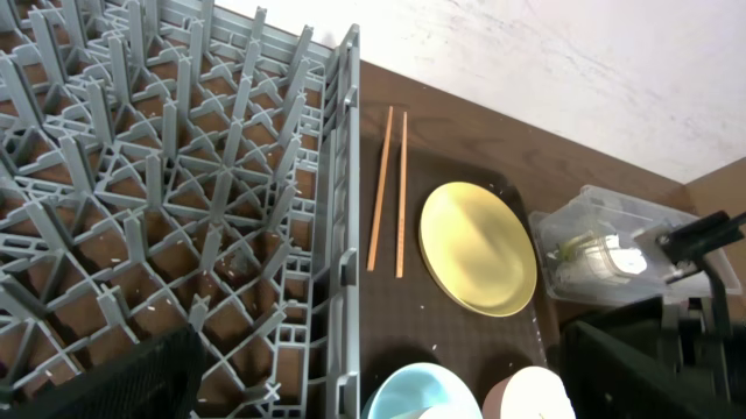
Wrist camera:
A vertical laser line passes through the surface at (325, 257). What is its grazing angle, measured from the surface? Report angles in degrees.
Around 10 degrees
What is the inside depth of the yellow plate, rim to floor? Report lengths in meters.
Around 0.016 metres
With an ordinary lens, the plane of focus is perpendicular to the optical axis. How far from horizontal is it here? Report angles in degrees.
Around 39 degrees
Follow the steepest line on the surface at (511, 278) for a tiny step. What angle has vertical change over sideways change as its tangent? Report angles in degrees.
Around 10 degrees
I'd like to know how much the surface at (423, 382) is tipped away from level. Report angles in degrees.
Around 65 degrees
